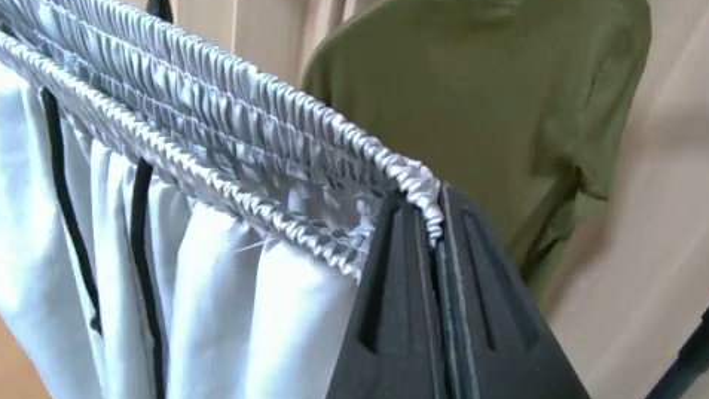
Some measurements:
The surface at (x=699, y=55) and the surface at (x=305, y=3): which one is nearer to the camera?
the surface at (x=699, y=55)
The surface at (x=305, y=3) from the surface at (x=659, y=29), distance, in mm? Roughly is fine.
413 mm
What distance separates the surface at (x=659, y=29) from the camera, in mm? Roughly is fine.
477 mm
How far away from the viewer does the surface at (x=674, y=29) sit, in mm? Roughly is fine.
469 mm
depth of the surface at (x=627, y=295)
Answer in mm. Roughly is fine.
619 mm
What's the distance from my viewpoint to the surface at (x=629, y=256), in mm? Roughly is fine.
595 mm
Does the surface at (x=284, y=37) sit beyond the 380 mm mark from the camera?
yes
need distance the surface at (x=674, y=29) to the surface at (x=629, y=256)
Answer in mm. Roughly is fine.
277 mm
